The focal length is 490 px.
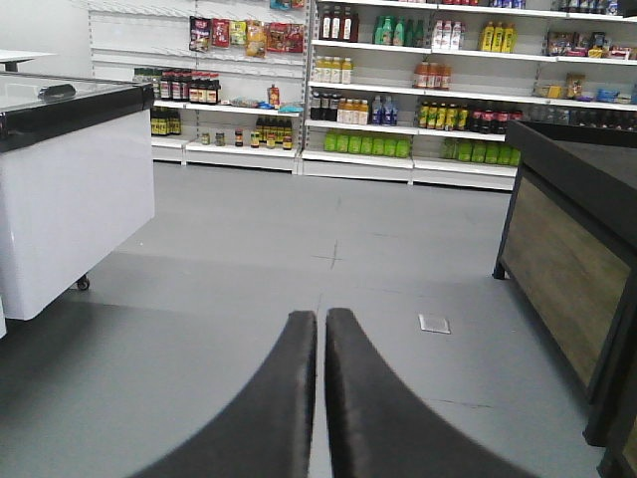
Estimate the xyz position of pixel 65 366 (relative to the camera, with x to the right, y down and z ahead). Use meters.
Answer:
(-0.794, 0.454, 1.572)

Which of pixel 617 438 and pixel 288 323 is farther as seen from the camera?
pixel 617 438

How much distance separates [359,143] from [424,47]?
88.0cm

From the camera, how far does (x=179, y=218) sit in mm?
2873

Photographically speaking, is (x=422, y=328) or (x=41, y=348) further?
(x=422, y=328)

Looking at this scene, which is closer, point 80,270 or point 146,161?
point 80,270

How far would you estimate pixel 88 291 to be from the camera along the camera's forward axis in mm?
2026

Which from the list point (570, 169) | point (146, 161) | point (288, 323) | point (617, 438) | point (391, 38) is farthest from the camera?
point (391, 38)

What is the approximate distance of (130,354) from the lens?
165.9cm

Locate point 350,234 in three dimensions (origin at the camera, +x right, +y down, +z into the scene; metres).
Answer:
(0.190, 0.065, 2.807)

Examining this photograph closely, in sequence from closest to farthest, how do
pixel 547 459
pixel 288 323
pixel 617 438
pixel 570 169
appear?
pixel 288 323 < pixel 617 438 < pixel 547 459 < pixel 570 169

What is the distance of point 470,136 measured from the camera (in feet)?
12.586

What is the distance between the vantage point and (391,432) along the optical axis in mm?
69

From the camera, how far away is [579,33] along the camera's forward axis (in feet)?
12.191

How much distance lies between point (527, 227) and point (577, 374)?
68.8 centimetres

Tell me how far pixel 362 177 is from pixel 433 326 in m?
2.103

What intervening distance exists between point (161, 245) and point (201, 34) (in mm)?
2160

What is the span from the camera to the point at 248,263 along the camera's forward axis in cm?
236.6

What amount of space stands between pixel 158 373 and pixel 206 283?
61.4 cm

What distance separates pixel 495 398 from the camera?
5.161 ft

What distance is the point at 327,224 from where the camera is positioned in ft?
9.626

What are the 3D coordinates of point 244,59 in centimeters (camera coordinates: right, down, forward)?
(-59.3, -133.2, 402.6)

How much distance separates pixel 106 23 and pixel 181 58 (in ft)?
2.149
